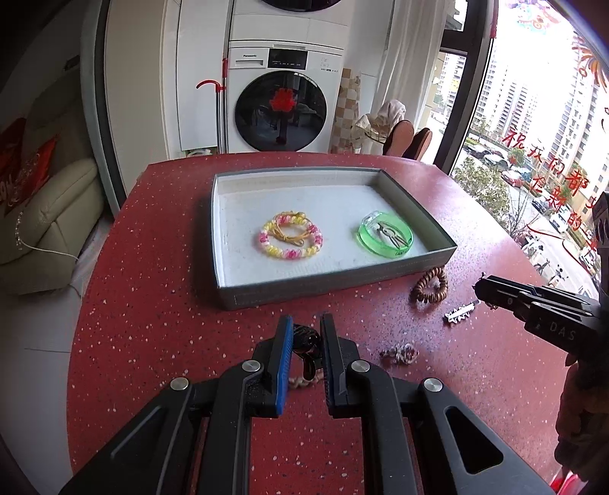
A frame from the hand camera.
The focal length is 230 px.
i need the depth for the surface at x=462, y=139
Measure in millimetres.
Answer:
909 mm
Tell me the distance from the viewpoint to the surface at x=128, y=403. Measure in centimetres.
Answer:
12.9 cm
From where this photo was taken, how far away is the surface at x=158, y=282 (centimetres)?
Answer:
22.1 cm
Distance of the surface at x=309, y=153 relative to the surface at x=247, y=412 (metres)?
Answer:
0.527 m
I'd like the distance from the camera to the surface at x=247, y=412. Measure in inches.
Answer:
2.3 in
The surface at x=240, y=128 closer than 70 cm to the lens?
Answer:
No
